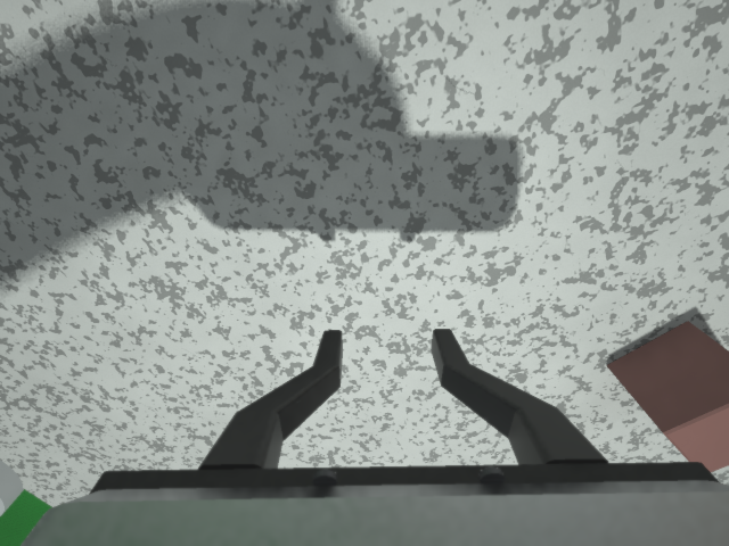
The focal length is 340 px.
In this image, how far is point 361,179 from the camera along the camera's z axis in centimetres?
16.5

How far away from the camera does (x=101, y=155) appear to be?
6.37 inches

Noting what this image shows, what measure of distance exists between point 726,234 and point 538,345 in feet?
0.353

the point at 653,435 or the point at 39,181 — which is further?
the point at 653,435

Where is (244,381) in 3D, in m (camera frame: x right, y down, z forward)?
(-0.082, 0.074, 0.232)

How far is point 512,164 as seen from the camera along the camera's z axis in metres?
0.160

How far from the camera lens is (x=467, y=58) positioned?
14.0cm

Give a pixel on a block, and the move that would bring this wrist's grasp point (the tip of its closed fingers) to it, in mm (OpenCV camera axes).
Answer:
(682, 391), offset (160, 38, 55)

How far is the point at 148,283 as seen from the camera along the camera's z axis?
0.643ft

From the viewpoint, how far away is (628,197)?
0.166 m

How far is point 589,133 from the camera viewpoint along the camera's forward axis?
0.153m

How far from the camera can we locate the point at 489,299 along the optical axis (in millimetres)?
196

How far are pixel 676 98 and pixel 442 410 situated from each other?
21.2 cm

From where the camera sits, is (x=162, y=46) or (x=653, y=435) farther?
(x=653, y=435)

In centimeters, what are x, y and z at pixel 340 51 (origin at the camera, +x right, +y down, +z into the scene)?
(-1.0, -9.1, 14.0)

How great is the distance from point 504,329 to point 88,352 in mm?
267

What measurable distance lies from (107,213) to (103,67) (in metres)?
0.068
